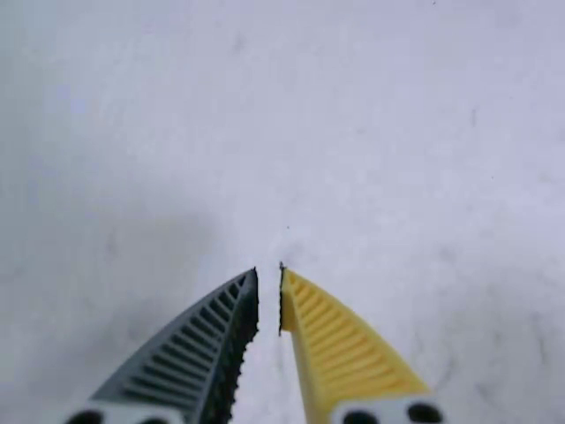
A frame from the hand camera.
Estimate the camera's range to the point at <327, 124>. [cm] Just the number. 18.4
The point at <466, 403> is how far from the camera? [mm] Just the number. 165
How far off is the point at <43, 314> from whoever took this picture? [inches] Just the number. 5.6
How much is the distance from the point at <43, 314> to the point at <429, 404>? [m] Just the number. 0.130
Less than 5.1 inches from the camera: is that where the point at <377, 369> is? yes
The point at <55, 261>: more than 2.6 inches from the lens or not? yes
